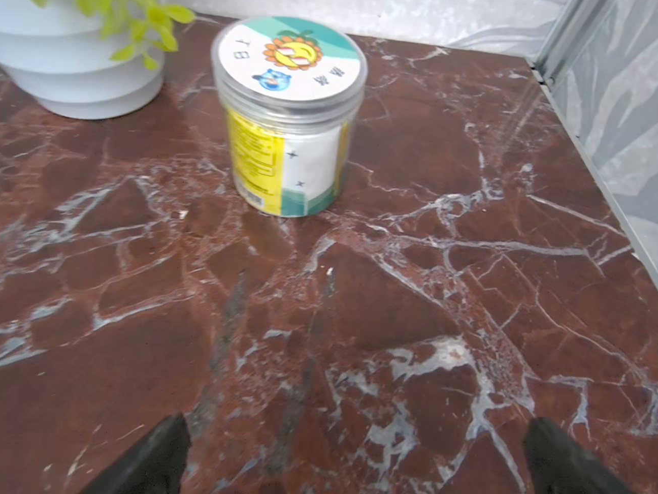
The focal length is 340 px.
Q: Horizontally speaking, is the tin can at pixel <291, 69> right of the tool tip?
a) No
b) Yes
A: a)
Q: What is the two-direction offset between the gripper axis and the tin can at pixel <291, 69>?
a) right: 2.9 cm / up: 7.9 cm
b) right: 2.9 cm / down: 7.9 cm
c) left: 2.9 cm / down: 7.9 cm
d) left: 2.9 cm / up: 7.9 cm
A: d)
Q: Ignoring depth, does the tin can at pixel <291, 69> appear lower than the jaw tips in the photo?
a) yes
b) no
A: b)
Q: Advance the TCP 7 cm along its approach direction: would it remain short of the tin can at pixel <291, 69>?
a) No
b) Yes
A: b)
